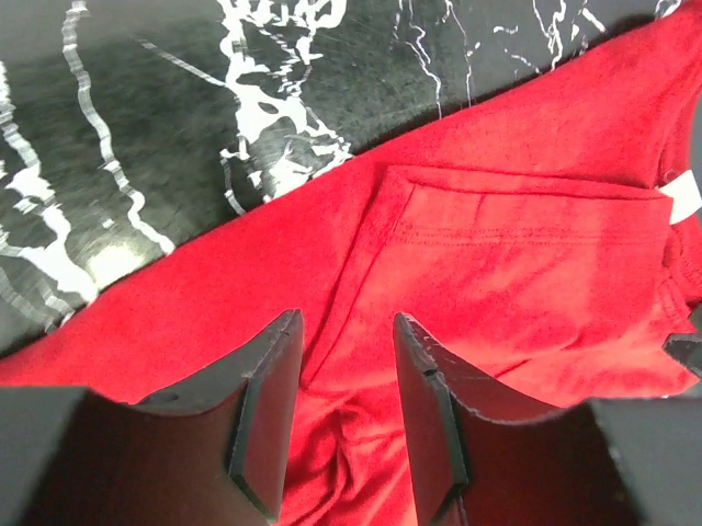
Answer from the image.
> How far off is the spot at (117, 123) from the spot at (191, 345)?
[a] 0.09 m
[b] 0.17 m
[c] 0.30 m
a
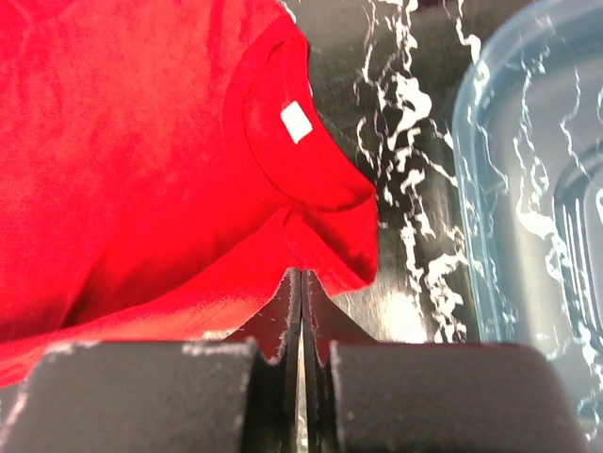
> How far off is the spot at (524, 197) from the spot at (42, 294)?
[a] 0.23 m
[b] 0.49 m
b
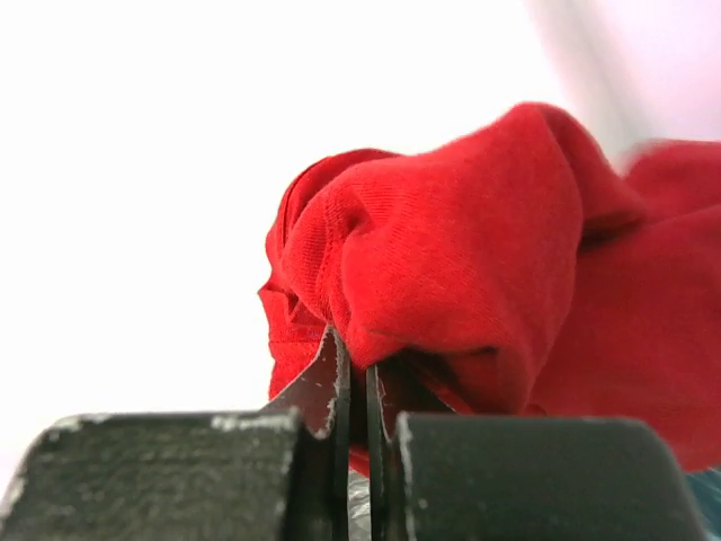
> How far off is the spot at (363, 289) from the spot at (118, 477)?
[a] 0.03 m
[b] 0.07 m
b
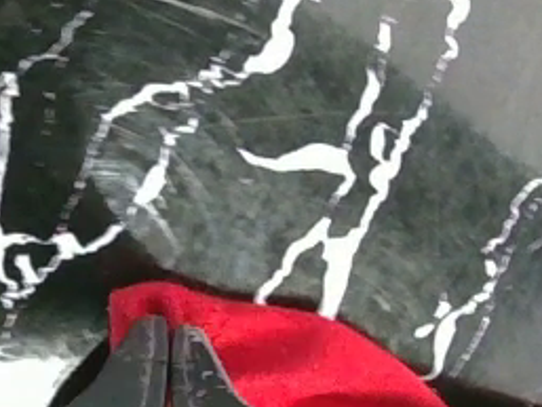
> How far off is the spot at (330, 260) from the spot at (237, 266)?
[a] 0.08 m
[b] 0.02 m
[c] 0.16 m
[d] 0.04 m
b
